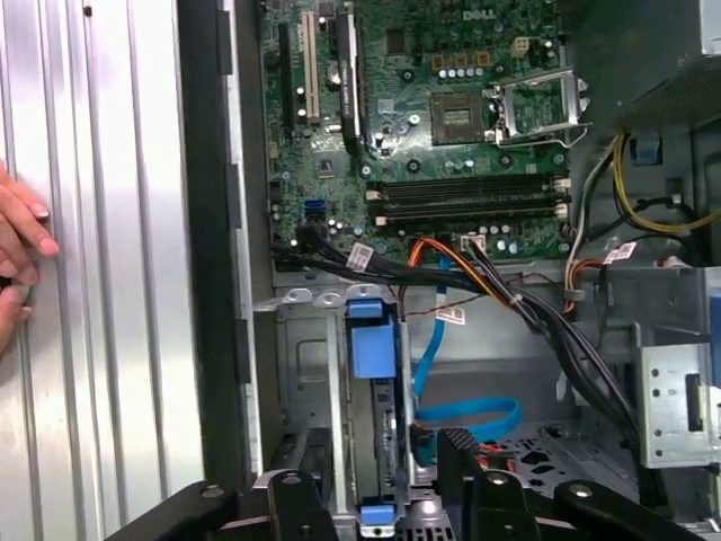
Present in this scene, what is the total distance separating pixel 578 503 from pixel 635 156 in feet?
1.167

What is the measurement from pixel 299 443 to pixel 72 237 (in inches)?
10.78

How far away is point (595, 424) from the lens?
0.349 metres

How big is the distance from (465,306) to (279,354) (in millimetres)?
166

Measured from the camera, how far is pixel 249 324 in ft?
0.727

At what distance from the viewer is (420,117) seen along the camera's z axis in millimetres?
369

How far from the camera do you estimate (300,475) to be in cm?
11.5

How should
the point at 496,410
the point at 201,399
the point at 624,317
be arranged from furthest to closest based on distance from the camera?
1. the point at 624,317
2. the point at 496,410
3. the point at 201,399

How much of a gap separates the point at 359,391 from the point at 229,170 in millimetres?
131

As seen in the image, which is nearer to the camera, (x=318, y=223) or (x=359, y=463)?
(x=359, y=463)

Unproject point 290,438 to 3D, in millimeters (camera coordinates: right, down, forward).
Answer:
(-57, 135, 371)

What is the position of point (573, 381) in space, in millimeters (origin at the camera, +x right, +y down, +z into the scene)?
(129, 63, 266)

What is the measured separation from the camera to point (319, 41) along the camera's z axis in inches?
14.47

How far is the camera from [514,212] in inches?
14.03

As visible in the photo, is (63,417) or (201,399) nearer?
(201,399)

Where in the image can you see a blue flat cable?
(473, 420)

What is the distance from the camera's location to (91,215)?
1.311 ft

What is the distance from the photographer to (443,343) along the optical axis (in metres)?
0.389
